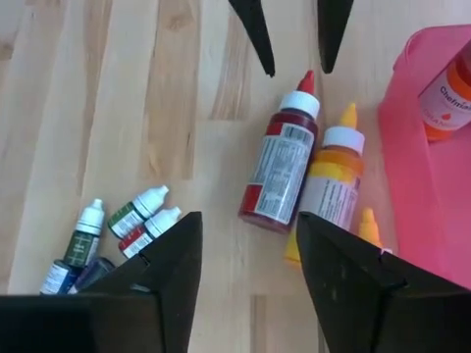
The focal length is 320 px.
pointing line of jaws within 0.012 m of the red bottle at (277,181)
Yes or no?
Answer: No
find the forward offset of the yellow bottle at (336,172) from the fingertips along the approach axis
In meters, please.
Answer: 0.092
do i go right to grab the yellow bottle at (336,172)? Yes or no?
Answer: Yes
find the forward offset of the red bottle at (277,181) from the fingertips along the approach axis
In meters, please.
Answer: 0.090
